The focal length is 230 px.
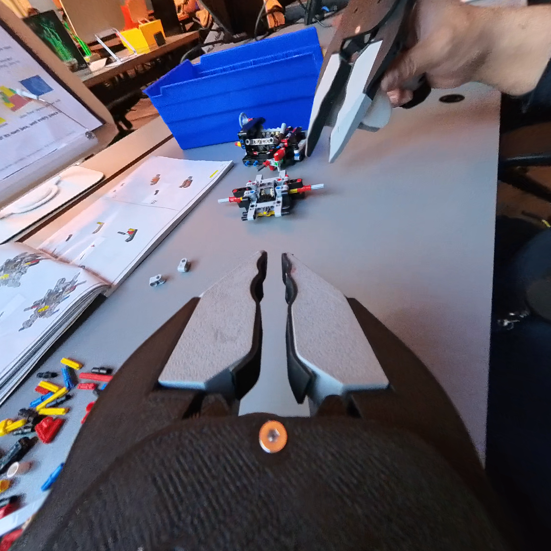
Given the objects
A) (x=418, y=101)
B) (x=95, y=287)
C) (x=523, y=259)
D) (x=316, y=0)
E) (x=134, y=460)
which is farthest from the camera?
(x=316, y=0)

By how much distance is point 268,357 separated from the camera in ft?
0.586

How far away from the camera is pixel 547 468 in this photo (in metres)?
0.116

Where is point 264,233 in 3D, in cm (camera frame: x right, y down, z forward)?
(-1.3, -4.8, 26.6)

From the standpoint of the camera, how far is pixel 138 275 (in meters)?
0.265

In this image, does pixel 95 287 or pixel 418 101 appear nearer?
pixel 95 287

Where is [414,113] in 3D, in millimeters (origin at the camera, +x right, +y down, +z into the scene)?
(222, -259, 369)

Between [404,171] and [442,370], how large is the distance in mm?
238

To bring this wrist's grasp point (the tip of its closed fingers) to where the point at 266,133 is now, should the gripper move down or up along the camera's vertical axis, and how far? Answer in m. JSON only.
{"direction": "up", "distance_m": 0.206}

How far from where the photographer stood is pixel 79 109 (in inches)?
15.40

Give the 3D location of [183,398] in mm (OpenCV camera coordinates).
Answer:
(-24, 32, 60)

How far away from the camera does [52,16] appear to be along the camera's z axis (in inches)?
48.62

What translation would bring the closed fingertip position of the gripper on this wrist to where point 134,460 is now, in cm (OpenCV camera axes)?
(-2.8, 5.2, -10.6)

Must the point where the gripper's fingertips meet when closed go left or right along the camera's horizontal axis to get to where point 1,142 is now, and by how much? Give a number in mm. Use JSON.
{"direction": "left", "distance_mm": 383}

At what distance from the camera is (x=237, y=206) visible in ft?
1.011

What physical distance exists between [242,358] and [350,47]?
0.323 meters

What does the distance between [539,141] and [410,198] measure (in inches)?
9.04

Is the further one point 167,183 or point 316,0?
point 316,0

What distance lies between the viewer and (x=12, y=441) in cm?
17.6

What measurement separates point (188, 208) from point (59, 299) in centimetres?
17.6

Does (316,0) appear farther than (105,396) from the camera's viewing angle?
Yes

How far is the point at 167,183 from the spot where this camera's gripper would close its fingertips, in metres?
0.317

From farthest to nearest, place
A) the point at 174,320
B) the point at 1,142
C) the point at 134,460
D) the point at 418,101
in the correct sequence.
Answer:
the point at 1,142
the point at 418,101
the point at 174,320
the point at 134,460

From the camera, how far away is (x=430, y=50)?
0.726 ft

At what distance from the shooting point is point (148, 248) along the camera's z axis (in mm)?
280

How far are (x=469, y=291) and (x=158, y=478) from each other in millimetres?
221

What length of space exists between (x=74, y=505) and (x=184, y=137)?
1.709 feet
